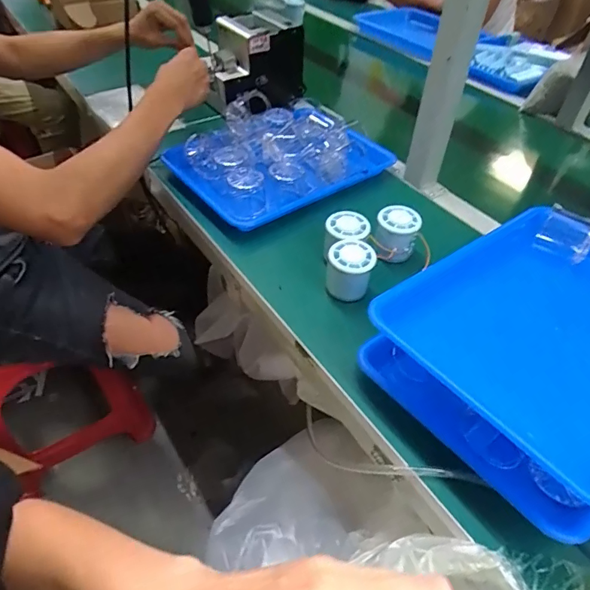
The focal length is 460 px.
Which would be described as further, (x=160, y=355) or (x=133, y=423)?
(x=133, y=423)

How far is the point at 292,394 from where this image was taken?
0.855 m

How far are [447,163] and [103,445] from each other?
56.99 inches

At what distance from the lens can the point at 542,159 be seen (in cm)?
100.7

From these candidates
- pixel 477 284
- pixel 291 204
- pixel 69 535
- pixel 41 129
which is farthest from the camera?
pixel 41 129

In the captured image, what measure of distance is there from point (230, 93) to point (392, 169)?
0.350 meters

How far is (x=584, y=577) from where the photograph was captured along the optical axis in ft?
1.218

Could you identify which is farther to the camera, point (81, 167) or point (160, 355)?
point (160, 355)

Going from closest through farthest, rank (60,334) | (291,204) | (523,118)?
(291,204)
(60,334)
(523,118)

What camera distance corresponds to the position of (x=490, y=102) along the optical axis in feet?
4.911

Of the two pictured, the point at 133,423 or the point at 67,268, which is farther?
the point at 133,423

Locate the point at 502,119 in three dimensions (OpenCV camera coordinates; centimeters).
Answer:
(70.0, -59.1, 153.3)

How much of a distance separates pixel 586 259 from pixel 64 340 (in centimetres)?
80.2

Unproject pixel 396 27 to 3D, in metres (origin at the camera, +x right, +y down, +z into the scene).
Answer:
(0.323, -0.850, 1.449)

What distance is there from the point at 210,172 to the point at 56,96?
2.677ft

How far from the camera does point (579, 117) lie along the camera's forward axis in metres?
0.930

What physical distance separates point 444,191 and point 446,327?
37.0 centimetres

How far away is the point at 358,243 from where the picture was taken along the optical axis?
0.568 m

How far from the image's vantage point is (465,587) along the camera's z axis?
40.6cm

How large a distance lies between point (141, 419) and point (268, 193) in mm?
748

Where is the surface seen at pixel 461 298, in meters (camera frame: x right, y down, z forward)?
(0.173, 0.003, 0.476)

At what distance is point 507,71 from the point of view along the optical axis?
42.89 inches

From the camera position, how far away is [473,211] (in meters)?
0.764
